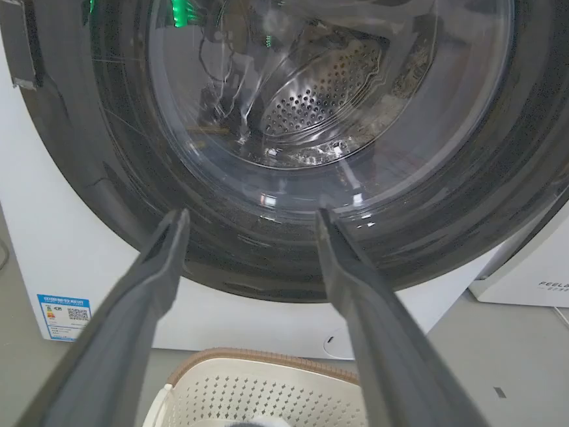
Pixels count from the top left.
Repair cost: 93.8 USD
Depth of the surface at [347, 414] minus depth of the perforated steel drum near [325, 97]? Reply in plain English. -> Something like 90 mm.
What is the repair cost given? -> 93.8 USD
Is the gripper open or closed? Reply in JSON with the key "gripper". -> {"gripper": "open"}
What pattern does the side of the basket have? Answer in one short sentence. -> It has rows of small holes.
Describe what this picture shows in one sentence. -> A two-fingered gripper points toward the round glass door of a white front-loading washing machine, with a pale basket on the floor in front of it.
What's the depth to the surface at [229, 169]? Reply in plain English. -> That's 348 mm.
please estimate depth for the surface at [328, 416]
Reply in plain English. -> Somewhere near 437 mm.
